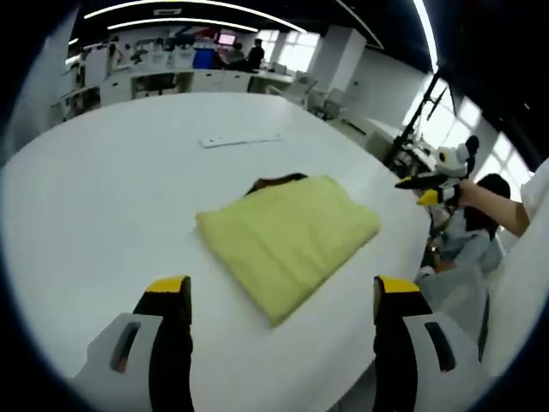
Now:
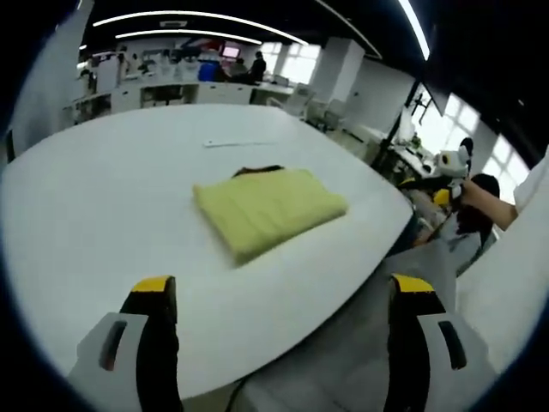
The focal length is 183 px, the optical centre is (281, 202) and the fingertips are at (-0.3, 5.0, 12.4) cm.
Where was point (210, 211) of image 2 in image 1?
[225, 254]
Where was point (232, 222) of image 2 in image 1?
[258, 272]
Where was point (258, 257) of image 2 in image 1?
[294, 311]
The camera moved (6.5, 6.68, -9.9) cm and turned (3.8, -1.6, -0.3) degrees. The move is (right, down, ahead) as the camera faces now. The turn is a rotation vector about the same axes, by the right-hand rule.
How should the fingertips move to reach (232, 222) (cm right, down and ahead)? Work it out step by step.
Same point in image 1: (258, 272)
Lens distortion: small
Without the rotation = (258, 272) rotated by (-3.8, 1.6, 0.3) degrees = (262, 286)
Disparity in y = 286 - 222 = 64 px
Pixels from centre = 286 - 202 = 84 px
Depth = (focal length * move down - pixels from centre * move ahead) / disparity = (183 * 6.68 - 84 * (-9.9)) / 64 = (1222.44 - (-831.6)) / 64 = 2054.04 / 64 = 32.1 cm
Right of the camera ≈ -8.9 cm
Down from the camera ≈ 3.6 cm
Offset = (right, down, depth) - fingertips = (-8.9, 3.6, 32.1) - (-0.3, 5.0, 12.4) = (-8.6, -1.4, 19.7) cm
Between the fingers? no
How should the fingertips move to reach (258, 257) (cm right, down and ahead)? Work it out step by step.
Same point in image 1: (294, 311)
Lens distortion: too large to triangulate
Estimated depth ≈ 30.6 cm
Right of the camera ≈ -4.0 cm
Down from the camera ≈ 9.6 cm
Offset = (right, down, depth) - fingertips = (-4.0, 9.6, 30.6) - (-0.3, 5.0, 12.4) = (-3.7, 4.6, 18.2) cm
Between the fingers? no
